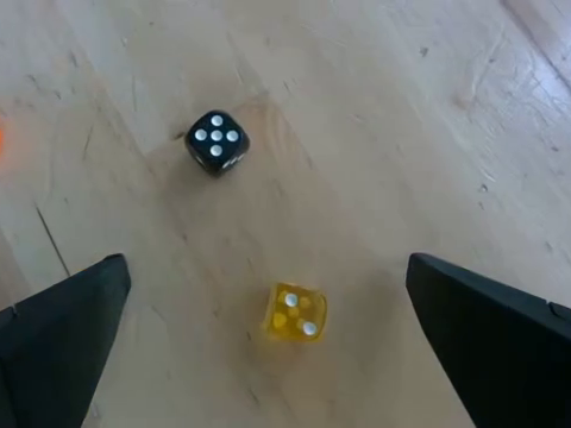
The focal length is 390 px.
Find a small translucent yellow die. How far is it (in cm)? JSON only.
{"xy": [295, 315], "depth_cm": 9.9}
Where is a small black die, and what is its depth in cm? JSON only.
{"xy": [215, 136], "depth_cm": 10.5}
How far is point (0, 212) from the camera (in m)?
0.11
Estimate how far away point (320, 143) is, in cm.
12.0
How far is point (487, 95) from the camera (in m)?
0.13
